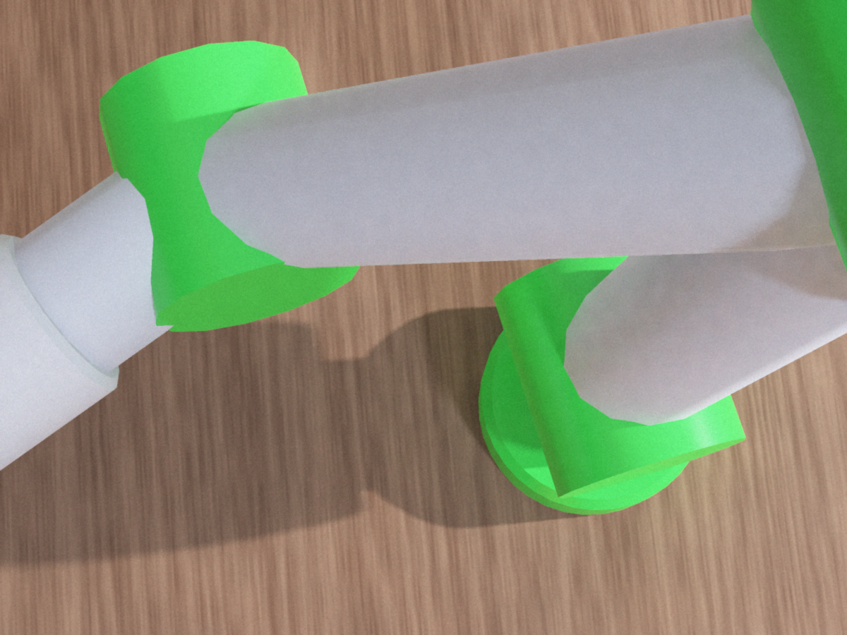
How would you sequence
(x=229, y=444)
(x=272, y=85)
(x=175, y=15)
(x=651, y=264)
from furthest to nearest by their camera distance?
(x=175, y=15) > (x=229, y=444) > (x=272, y=85) > (x=651, y=264)

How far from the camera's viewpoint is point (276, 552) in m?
0.618

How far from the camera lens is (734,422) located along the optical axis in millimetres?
512

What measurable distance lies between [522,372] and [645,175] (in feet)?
0.671

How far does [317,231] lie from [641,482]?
22.2 cm

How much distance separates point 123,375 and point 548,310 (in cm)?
21.8

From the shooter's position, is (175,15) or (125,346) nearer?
(125,346)

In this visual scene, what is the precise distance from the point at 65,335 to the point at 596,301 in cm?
17.6

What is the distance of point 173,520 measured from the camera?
62.1 cm

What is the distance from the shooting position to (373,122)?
404 mm

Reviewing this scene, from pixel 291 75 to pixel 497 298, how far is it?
0.372 feet

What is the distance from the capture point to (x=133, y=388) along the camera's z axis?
0.632 m

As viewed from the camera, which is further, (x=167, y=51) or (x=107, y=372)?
(x=167, y=51)

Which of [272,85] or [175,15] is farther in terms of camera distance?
[175,15]

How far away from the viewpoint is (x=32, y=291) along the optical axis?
475mm

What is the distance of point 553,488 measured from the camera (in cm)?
59.0

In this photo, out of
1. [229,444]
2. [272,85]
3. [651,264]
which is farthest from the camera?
[229,444]

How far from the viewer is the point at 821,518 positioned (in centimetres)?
62.4

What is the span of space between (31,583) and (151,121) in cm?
24.1

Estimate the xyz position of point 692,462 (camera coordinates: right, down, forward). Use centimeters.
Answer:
(11.8, 6.3, 62.8)

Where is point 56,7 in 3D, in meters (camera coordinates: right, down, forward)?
(-0.170, -0.144, 0.669)

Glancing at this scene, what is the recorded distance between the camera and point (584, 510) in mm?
598

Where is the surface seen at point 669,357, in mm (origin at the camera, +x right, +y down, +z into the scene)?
(73, 12, 427)
